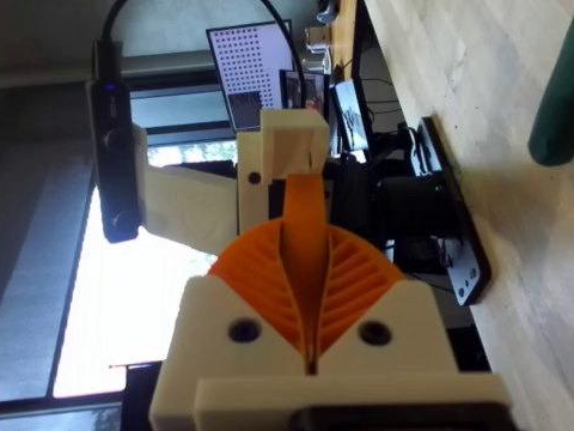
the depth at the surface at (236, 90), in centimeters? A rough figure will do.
157

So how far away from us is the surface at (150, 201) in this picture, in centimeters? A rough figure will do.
34

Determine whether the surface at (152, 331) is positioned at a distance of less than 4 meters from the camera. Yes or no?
yes

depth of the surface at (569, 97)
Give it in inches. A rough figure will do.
8

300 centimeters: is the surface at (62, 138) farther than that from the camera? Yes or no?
no

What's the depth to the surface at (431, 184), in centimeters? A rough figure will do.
42

